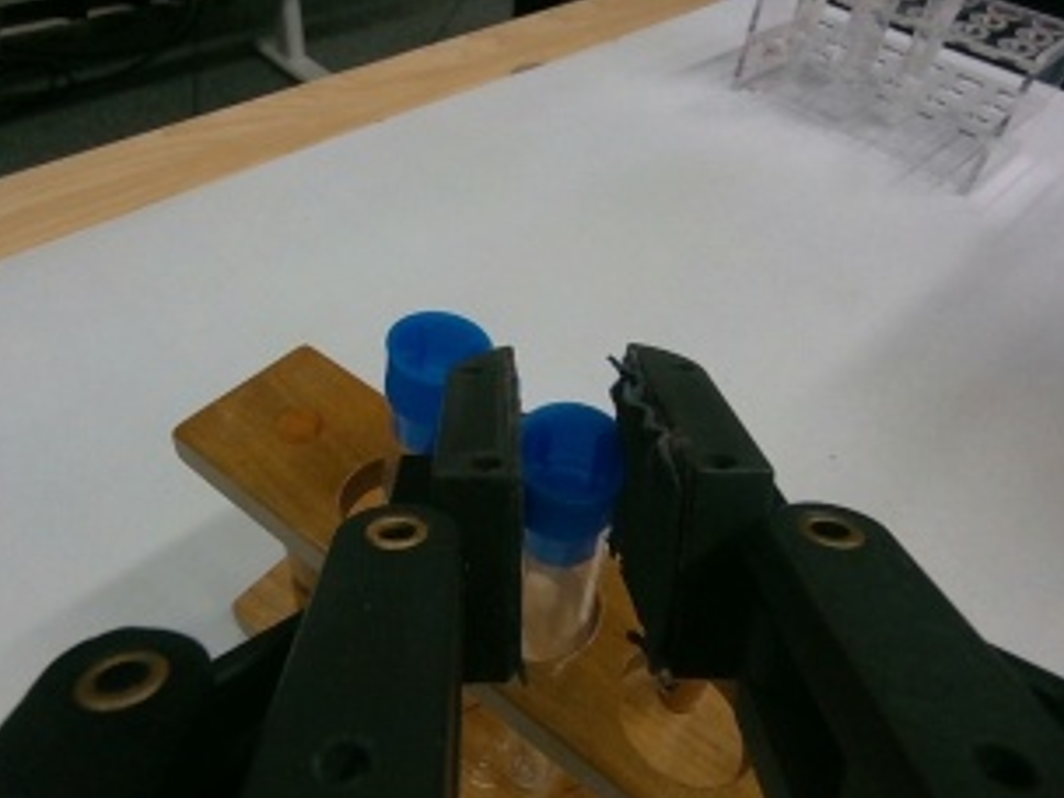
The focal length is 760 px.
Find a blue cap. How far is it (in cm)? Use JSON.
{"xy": [572, 439], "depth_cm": 9.3}
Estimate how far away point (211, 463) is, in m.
0.14
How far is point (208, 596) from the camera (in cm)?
21.6
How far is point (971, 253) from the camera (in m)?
0.37
